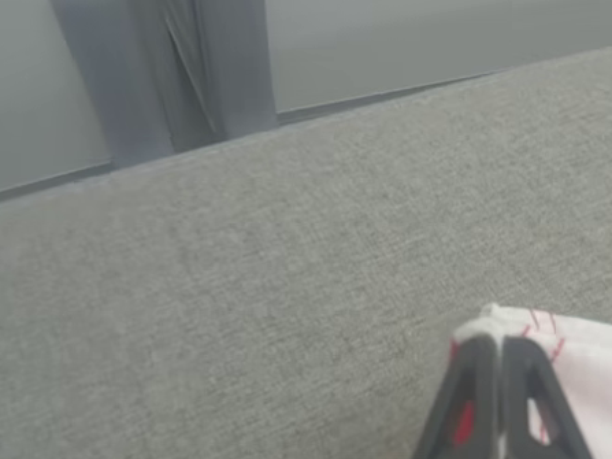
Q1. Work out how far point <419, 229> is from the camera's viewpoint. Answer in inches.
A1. 7.2 inches

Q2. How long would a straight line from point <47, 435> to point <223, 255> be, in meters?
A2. 0.054 meters

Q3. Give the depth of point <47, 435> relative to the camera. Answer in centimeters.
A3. 14.9 centimeters

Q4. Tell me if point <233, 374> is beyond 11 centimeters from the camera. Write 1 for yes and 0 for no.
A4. 1

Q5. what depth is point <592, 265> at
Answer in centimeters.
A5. 17.6 centimeters

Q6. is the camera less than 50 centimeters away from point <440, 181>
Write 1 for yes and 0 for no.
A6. 1

